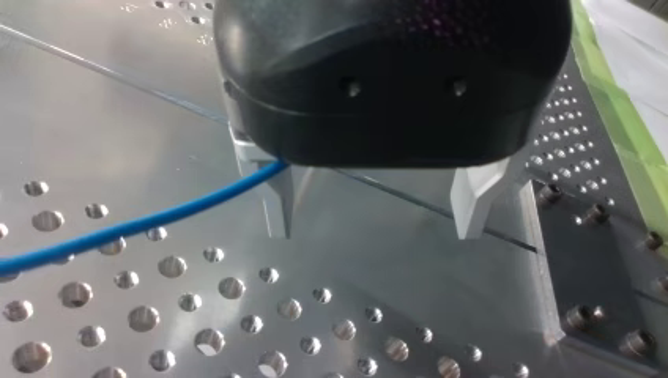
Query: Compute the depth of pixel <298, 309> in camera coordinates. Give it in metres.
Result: Approximately 0.162 m.
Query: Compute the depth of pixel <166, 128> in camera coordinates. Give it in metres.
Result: Approximately 0.196 m.
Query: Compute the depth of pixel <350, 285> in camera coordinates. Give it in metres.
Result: Approximately 0.177 m.
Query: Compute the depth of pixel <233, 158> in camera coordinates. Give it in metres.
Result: Approximately 0.199 m.
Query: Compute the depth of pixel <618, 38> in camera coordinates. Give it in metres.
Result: Approximately 0.577 m.
